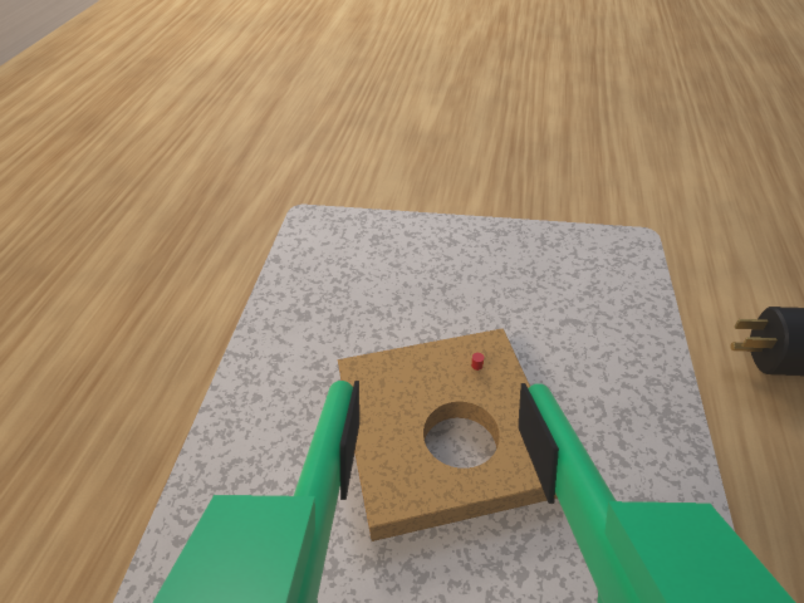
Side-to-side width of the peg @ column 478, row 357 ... 0.006m
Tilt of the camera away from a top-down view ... 44°
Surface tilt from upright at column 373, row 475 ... 90°
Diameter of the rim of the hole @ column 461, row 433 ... 0.036m
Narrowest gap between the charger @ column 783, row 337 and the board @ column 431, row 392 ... 0.113m
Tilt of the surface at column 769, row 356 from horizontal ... 90°
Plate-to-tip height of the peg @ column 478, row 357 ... 0.007m
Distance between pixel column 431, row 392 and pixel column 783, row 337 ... 0.178m
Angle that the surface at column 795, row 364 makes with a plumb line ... 1°
